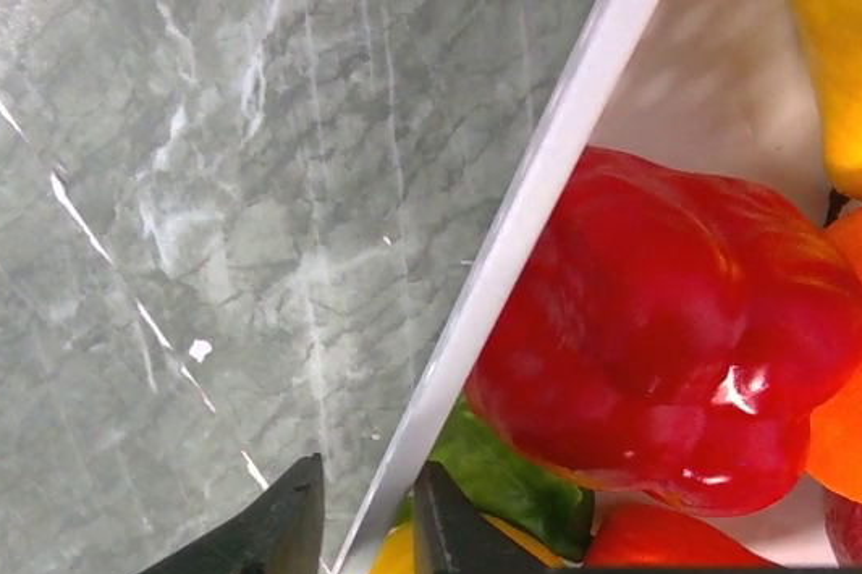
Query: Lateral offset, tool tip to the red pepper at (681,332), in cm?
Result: 5.1 centimetres to the right
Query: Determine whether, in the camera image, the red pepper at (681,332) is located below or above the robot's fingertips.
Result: above
